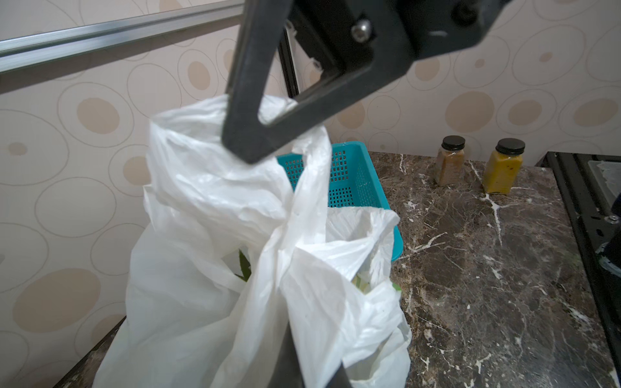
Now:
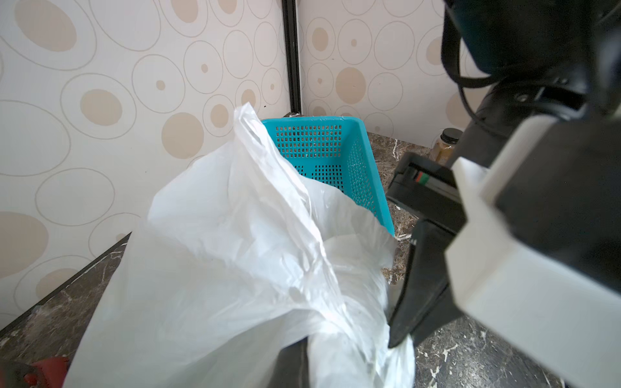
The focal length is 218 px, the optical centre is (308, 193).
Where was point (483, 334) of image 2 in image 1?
[518, 340]
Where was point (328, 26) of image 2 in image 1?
hidden
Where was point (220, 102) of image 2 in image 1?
hidden
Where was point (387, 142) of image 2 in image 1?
[393, 158]
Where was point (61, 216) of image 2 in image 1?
[110, 267]
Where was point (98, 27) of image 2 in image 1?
[135, 108]
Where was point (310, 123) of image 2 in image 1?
hidden
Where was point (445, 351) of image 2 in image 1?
[478, 362]
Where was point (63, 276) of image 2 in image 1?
[112, 321]
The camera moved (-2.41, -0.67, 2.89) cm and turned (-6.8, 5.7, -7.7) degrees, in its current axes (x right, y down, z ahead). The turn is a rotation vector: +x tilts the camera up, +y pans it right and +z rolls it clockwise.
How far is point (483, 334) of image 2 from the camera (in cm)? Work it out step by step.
In image 1: (518, 340)
Lens distortion: small, but non-square pixels can throw off triangulation
Depth by eye ≈ 31.2 cm
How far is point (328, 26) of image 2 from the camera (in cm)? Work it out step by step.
In image 1: hidden, so can't triangulate
Depth by eye ≈ 63.8 cm
